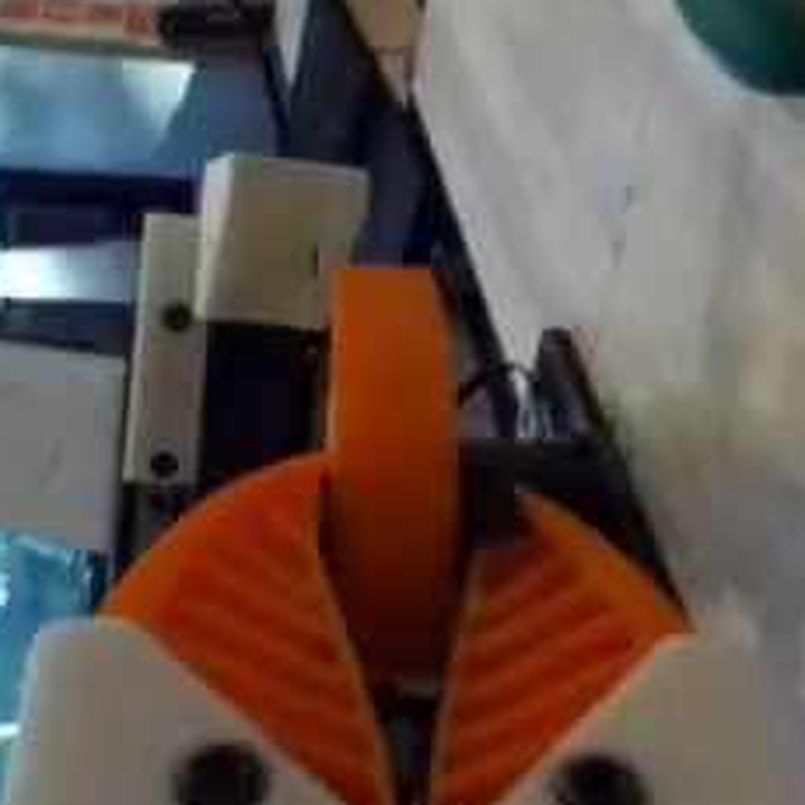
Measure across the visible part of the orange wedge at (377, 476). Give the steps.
Real size ~ 1.9 cm
Edges: (327, 476), (456, 476)
Size in the image = 456 - 327 = 129 px
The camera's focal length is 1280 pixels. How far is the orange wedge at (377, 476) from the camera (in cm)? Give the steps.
Depth = focal length * real size / size in the image = 1280 * 1.9 / 129 = 18.9 cm
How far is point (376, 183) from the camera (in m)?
1.139
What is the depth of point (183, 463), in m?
0.338
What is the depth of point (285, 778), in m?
0.145
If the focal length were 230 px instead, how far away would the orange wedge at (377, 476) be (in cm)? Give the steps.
Depth = focal length * real size / size in the image = 230 * 1.9 / 129 = 3.4 cm
